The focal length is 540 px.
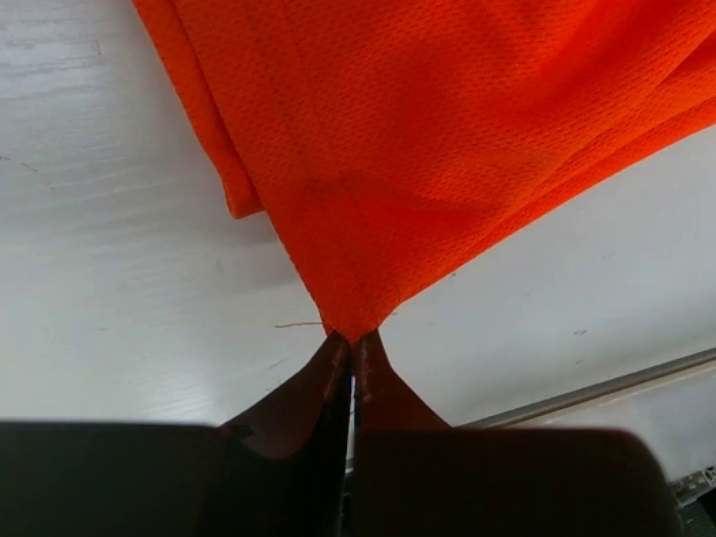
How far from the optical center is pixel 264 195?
135 millimetres

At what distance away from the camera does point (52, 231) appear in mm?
136

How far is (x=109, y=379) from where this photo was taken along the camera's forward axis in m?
0.189

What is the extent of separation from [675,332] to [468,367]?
15.3 cm

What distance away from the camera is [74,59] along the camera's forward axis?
10.6 centimetres

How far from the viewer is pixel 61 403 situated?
19.1 centimetres

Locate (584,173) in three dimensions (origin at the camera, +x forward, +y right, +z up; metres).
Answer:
(0.163, 0.070, 0.030)

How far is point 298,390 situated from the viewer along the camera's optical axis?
3.72 inches

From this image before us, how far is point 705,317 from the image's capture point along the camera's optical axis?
323mm

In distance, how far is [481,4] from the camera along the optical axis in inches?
4.63

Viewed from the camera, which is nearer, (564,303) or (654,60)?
(654,60)

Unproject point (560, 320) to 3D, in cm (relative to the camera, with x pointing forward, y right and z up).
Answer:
(26.1, 10.0, -2.6)

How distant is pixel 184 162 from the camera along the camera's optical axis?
13.2cm

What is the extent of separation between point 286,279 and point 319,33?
0.272ft

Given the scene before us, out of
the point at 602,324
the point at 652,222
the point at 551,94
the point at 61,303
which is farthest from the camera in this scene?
the point at 602,324

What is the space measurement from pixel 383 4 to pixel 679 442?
624 millimetres

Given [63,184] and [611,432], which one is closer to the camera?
[611,432]

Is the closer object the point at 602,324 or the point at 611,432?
the point at 611,432

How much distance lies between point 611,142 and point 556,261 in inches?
2.85

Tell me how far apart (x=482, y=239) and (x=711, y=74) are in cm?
7.8

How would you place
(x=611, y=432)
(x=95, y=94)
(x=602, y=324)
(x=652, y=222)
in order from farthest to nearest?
(x=602, y=324), (x=652, y=222), (x=95, y=94), (x=611, y=432)

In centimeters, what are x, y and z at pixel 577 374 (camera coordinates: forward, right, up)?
(32.8, 13.7, -6.6)

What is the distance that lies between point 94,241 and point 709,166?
21.5 cm
